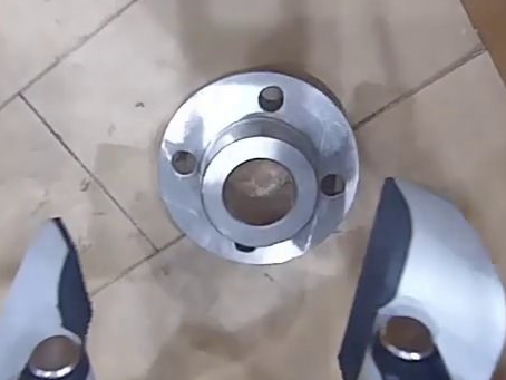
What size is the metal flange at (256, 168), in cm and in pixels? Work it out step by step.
Actual size ≈ 5.5 cm
Edge pixels: (159, 168), (358, 168)
Apparent size = 358 − 159 = 199 px
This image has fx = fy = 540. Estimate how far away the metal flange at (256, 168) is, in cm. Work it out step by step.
Distance = focal length × actual size ÷ apparent size = 540 × 5.5 ÷ 199 = 14.9 cm
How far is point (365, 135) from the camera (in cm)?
15.3
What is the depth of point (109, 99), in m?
0.147
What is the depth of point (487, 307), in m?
0.092
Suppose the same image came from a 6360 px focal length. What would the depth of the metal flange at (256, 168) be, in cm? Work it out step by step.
Distance = focal length × actual size ÷ apparent size = 6360 × 5.5 ÷ 199 = 175.8 cm
